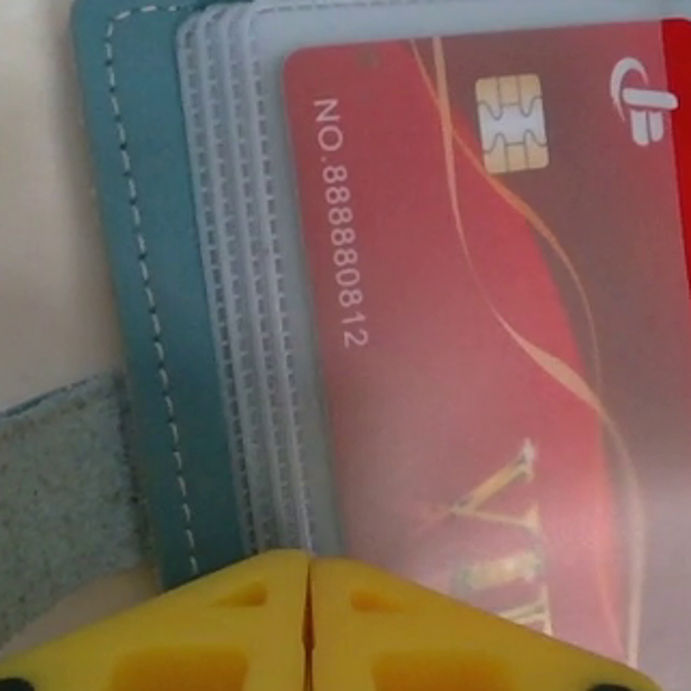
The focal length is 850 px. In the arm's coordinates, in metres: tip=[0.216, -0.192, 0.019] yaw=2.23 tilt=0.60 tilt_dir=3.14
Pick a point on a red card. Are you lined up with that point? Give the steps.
Red card: pixel (506, 188)
Spot straight below the gripper: (287, 575)
Error right in the image: about 0.022 m
Error up in the image: about 0.046 m
Image right, in the arm's axes = (cos(yaw), sin(yaw)) = (cos(2.23), sin(2.23)) = (-0.612, 0.790)
Image up, in the arm's axes = (-sin(yaw), cos(yaw)) = (-0.790, -0.612)
Move = error right * image right + error up * image up = 0.022 * (-0.612, 0.790) + 0.046 * (-0.790, -0.612) = (-0.050, -0.011) m
New position = tip + move = (0.216, -0.192) + (-0.050, -0.011) = (0.166, -0.203) m
Distance to move = sqrt((-0.050)^2 + (-0.011)^2) = 0.051 m
Lined up (within 0.02 m)? 0.051 >= 0.02, so no
